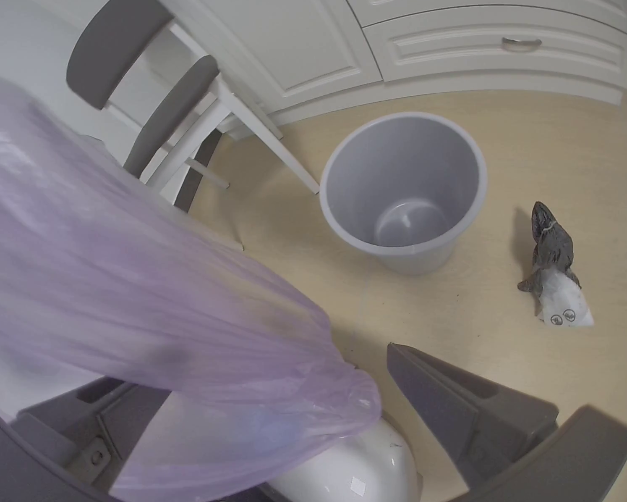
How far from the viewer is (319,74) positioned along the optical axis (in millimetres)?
565

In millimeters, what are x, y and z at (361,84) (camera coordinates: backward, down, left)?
(-574, -512, -164)

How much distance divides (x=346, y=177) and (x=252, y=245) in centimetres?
44.8

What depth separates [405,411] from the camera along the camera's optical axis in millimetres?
367

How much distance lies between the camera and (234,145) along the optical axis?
40.15 inches

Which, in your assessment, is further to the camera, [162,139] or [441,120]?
[162,139]

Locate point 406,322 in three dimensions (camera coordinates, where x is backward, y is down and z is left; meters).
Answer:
(-0.427, 0.146, -0.193)

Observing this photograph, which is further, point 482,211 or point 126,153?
point 126,153

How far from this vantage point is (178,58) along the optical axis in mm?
505

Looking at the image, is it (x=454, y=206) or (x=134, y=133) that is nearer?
(x=454, y=206)

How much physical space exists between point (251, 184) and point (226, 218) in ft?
0.572

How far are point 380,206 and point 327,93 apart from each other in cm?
46.3

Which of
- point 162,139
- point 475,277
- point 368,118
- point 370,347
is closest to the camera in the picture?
point 162,139

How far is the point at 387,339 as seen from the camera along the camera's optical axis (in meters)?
0.435

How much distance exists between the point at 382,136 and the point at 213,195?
0.858m

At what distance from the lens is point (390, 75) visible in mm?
514

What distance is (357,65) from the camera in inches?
20.13

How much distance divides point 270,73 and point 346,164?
0.534 m

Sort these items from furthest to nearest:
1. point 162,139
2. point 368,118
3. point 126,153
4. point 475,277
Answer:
point 126,153
point 368,118
point 475,277
point 162,139

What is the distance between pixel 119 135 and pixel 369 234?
3.726 feet

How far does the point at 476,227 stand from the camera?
0.409 metres

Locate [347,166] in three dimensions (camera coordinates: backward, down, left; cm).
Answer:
(-35.7, -14.3, -6.0)

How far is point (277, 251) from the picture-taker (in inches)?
25.60
